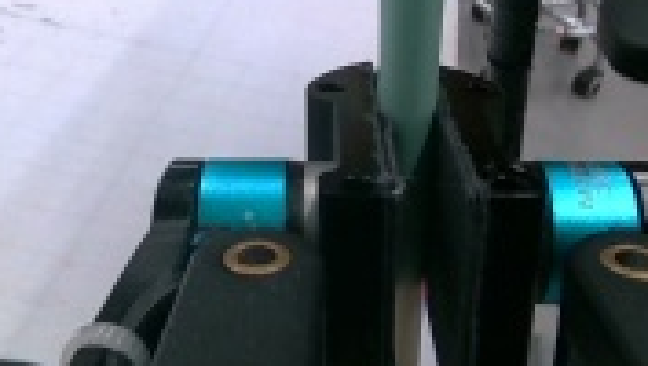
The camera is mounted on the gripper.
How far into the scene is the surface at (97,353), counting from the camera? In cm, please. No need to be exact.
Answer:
~7 centimeters
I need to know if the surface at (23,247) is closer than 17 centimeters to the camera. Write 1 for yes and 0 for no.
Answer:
0
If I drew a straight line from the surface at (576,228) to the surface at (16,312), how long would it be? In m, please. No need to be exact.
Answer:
~0.20 meters
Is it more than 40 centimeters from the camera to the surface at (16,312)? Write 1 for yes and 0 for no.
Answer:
0
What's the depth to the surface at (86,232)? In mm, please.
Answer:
~265 millimeters
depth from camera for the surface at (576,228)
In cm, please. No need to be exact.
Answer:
~8 centimeters
